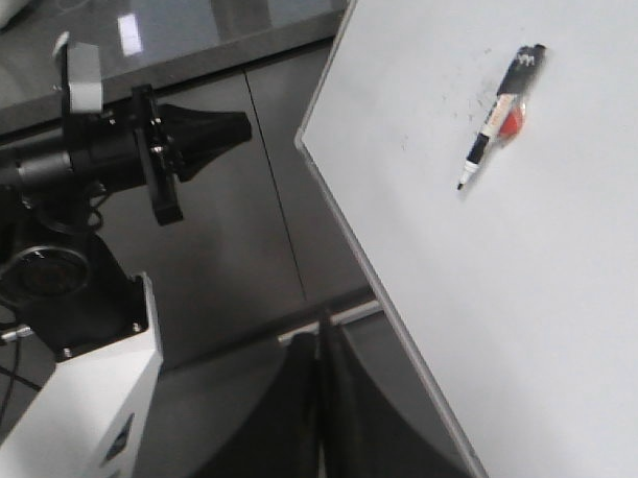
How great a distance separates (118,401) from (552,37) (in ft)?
1.703

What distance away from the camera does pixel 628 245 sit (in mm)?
367

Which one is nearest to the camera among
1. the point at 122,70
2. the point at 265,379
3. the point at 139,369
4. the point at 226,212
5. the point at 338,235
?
the point at 139,369

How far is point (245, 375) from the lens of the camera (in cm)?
134.7

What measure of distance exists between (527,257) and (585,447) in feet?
0.492

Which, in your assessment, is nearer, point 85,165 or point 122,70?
point 85,165

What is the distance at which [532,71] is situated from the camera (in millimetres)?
444

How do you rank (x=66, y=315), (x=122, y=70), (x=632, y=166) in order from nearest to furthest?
(x=632, y=166), (x=66, y=315), (x=122, y=70)

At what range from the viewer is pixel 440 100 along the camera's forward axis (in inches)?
21.99

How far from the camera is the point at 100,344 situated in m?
0.525

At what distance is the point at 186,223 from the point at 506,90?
70.8 cm

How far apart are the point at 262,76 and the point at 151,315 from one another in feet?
1.524

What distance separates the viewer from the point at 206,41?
784 mm

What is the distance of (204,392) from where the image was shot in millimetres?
1331

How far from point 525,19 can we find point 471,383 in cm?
33.6

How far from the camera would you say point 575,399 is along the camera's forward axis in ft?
1.283

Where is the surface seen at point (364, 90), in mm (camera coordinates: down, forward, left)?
(-202, 696, -62)

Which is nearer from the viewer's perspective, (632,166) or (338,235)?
(632,166)

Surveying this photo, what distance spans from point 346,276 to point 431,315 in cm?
71.7

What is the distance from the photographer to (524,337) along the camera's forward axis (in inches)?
17.27

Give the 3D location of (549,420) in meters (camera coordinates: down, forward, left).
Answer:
(0.141, 0.410, -0.180)

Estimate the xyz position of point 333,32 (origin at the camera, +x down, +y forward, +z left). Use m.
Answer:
(-0.330, 0.822, -0.023)

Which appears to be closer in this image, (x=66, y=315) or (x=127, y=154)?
(x=127, y=154)
